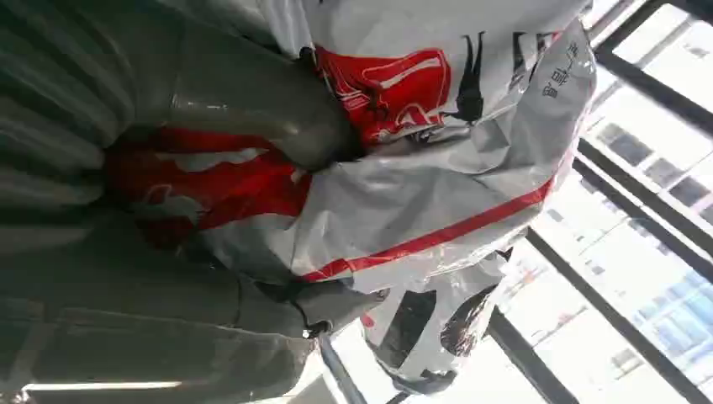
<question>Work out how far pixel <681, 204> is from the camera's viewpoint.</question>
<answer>1.82 m</answer>
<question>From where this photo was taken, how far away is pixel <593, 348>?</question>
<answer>1.90 m</answer>
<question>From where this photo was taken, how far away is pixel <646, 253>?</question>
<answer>1.85 m</answer>
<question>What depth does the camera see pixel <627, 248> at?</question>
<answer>1.89 m</answer>
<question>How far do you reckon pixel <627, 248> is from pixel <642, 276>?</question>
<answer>0.15 m</answer>
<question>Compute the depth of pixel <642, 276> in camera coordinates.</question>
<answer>1.84 m</answer>
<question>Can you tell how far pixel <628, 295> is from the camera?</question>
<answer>1.85 m</answer>
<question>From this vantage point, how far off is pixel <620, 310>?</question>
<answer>1.87 m</answer>
